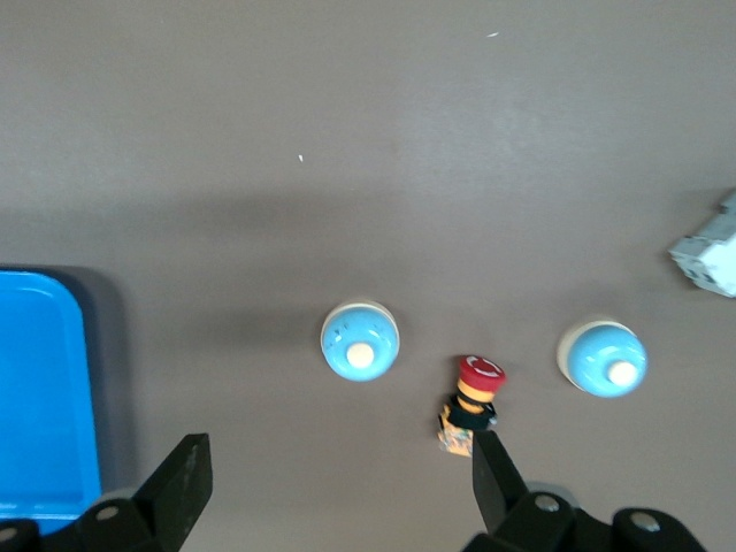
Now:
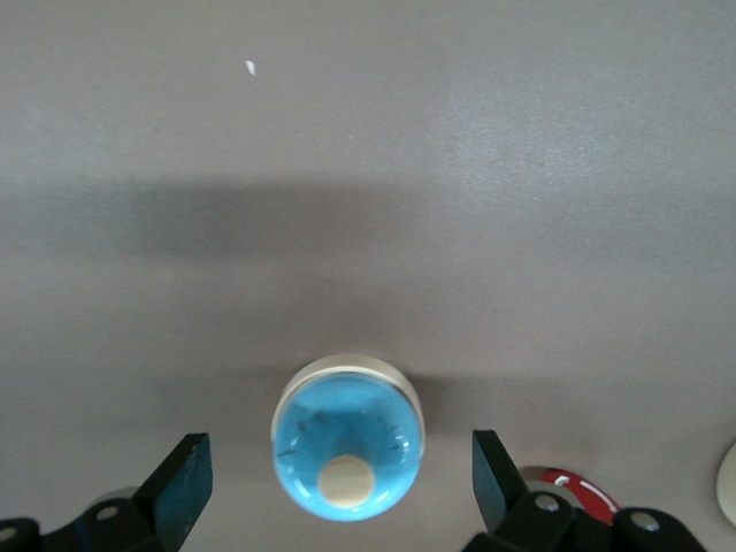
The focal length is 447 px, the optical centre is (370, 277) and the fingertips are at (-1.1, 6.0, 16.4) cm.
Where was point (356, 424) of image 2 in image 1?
[364, 330]
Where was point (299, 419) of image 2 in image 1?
[336, 328]
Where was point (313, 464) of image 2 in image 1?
[343, 347]
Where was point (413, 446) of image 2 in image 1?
[393, 342]
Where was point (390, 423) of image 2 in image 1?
[381, 332]
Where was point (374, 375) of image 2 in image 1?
[373, 308]
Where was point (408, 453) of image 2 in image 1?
[390, 344]
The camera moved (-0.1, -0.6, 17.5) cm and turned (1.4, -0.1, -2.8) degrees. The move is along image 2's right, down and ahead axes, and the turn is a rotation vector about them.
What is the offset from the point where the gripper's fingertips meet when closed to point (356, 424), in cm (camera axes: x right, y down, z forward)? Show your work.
Match in image 1: (364, 330)
Lens distortion: small
With the camera's turn undone = (364, 330) rotated by (-1.4, 0.1, 2.8) degrees = (362, 341)
Parallax in y = 341 − 424 = -83 px
Pixels from centre = 341 − 277 = 64 px
Depth = (focal length × move down − pixels from centre × move ahead) / parallax = (447 × (-0.6) − 64 × 17.5) / (-83) = (-268.2 − 1120) / (-83) = -1388.2 / (-83) = 16.7 cm
Right of the camera = (x − centre x) × depth / focal length = (356 − 370) × 16.7 / 447 = -0.5 cm
Down from the camera = (y − centre y) × depth / focal length = (424 − 277) × 16.7 / 447 = 5.5 cm
Offset = (right, down, depth) − fingertips = (-0.5, 5.5, 16.7) − (-1.1, 6.0, 16.4) = (0.6, -0.5, 0.3) cm
Would closing now pinch that exact spot? yes
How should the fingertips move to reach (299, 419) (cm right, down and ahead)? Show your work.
Match in image 1: (336, 328)
Lens distortion: small
With the camera's turn undone = (336, 328) rotated by (-1.4, 0.1, 2.8) degrees = (334, 337)
Parallax in y = 337 − 419 = -82 px
Pixels from centre = 337 − 277 = 60 px
Depth = (focal length × move down − pixels from centre × move ahead) / parallax = (447 × (-0.6) − 60 × 17.5) / (-82) = (-268.2 − 1050) / (-82) = -1318.2 / (-82) = 16.1 cm
Right of the camera = (x − centre x) × depth / focal length = (299 − 370) × 16.1 / 447 = -2.6 cm
Down from the camera = (y − centre y) × depth / focal length = (419 − 277) × 16.1 / 447 = 5.1 cm
Offset = (right, down, depth) − fingertips = (-2.6, 5.1, 16.1) − (-1.1, 6.0, 16.4) = (-1.5, -0.9, -0.3) cm
Would closing now pinch that exact spot? yes
